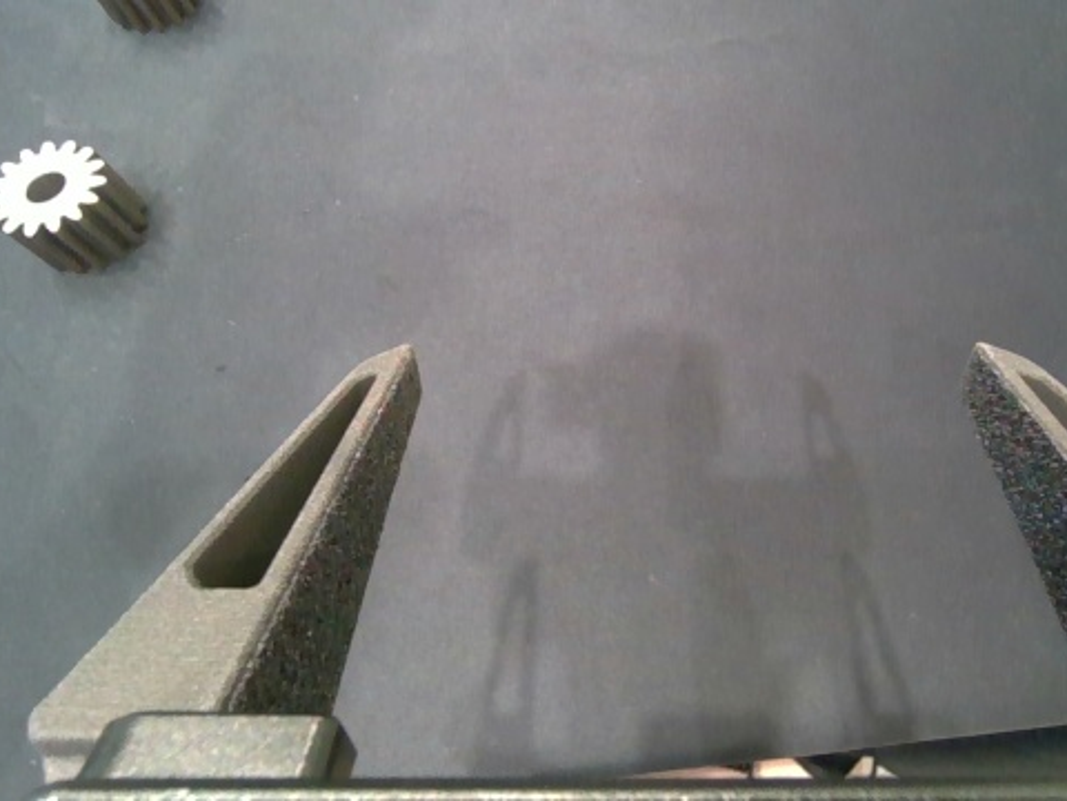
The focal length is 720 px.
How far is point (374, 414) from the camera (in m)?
0.10
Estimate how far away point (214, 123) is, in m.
0.30
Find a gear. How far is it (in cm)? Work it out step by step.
Location: (65, 203)
Endpoints: (26, 248), (108, 167)
Size in pixels = sqrt((108 - 26)**2 + (248 - 167)**2) = 115 px
True size ~ 4.0 cm
Distance from the camera = focal length * true size / size in pixels = 720 * 4.0 / 115 = 25.0 cm
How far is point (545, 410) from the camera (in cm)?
24.8
